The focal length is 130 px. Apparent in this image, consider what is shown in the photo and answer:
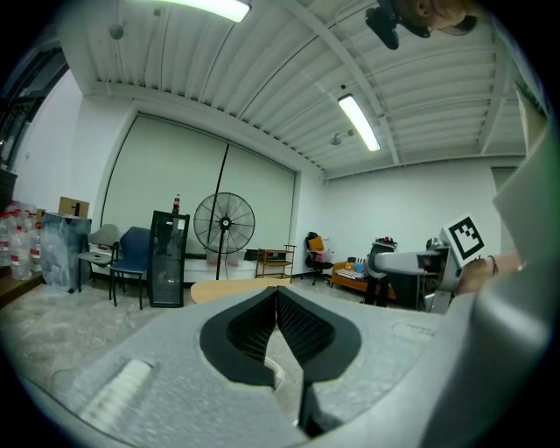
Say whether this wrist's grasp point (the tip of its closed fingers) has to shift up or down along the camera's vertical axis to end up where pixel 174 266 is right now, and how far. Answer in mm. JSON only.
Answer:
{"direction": "down", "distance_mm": 412}

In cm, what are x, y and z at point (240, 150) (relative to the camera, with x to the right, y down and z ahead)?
(-70.7, -140.7, 236.9)

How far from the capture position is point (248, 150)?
2.465 meters

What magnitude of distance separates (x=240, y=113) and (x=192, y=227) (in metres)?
2.084

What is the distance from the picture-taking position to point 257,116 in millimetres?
1953

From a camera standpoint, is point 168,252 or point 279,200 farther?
point 279,200

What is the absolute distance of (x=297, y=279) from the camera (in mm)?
2895

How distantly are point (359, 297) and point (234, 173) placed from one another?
10.666 ft

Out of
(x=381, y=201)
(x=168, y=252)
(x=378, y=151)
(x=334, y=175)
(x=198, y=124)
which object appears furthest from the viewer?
(x=334, y=175)

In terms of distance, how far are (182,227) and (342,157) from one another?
134.27 inches

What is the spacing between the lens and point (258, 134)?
7.490 feet

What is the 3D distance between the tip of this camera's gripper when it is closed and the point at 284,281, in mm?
1527

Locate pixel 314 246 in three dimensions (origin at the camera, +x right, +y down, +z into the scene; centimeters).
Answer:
(88.7, 55.4, 297.6)

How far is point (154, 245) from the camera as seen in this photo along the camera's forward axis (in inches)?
41.09

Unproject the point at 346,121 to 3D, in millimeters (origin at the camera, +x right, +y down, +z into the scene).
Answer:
(1162, -1670, 1712)

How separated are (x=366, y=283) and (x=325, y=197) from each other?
2.497 metres

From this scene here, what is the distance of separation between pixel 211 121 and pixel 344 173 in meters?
3.201

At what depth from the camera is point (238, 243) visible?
1.692 metres

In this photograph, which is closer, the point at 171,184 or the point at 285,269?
the point at 171,184

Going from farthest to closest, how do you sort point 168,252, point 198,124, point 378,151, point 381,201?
point 381,201, point 378,151, point 198,124, point 168,252

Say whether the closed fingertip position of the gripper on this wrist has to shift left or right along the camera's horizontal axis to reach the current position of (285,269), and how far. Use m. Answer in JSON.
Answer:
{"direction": "right", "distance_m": 0.193}

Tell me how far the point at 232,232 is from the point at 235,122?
196.5 cm

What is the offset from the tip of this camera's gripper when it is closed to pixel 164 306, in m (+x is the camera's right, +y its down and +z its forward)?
(-1.229, 0.866, 0.925)

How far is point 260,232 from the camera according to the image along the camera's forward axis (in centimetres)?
263.2

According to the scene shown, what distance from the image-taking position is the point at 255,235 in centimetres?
256.1

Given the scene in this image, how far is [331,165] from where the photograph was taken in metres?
3.269

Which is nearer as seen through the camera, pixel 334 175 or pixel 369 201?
pixel 369 201
